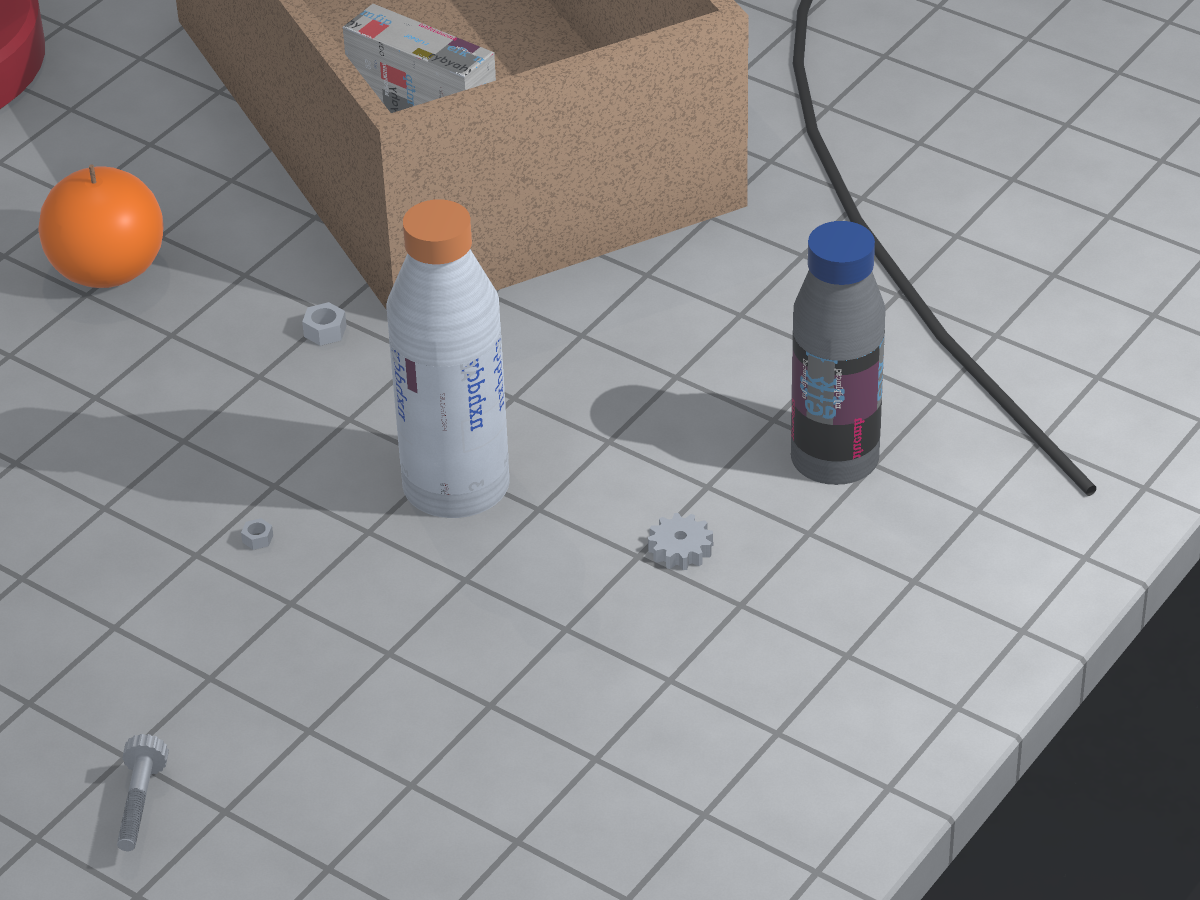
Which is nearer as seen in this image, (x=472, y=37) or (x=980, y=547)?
(x=980, y=547)

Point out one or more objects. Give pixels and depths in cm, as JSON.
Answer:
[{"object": "bottle", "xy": [837, 358], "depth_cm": 151.4}, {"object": "gear", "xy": [680, 541], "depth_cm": 152.9}]

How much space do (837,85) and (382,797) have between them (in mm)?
558

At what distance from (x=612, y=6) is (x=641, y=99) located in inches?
5.78

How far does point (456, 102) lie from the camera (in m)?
1.597

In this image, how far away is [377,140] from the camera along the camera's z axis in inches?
62.59

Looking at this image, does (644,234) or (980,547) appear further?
(644,234)

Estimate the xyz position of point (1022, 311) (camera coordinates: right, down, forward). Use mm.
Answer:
(211, -69, 1657)

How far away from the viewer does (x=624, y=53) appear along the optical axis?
63.92 inches

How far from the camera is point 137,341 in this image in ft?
5.437

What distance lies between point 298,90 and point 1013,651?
48.0 cm

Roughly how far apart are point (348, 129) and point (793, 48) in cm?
31.2

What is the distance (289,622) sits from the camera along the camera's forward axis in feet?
4.947

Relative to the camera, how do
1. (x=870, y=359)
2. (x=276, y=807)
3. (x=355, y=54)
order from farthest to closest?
(x=355, y=54)
(x=870, y=359)
(x=276, y=807)

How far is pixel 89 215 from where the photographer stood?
164.9 cm

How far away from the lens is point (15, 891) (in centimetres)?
139.4

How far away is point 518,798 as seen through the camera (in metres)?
1.425

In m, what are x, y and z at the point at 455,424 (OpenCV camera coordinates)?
(-0.066, -0.012, 1.517)
